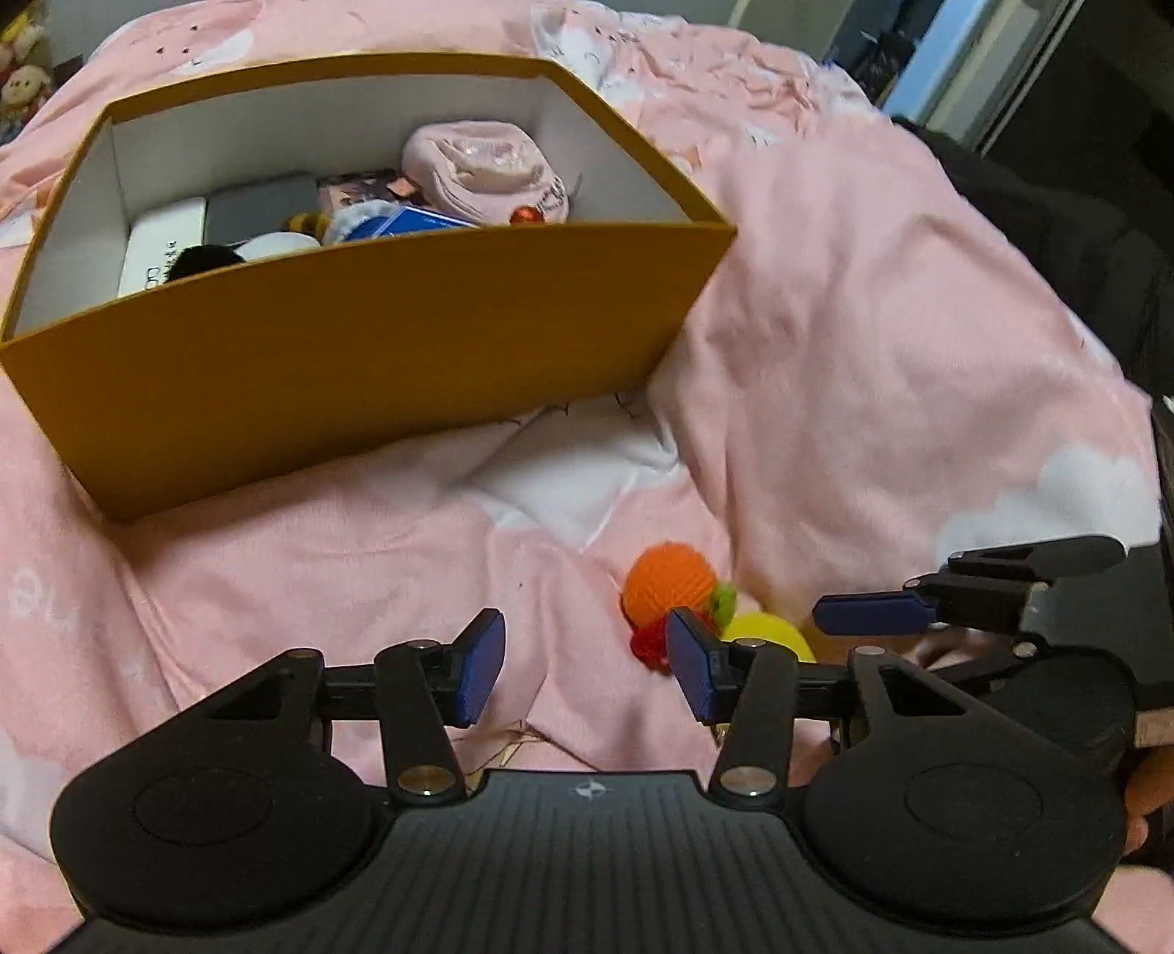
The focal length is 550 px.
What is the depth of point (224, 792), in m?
0.048
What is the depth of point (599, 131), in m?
0.273
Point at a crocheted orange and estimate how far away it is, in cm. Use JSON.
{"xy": [670, 574], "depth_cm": 21.8}
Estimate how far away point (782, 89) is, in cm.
66.2
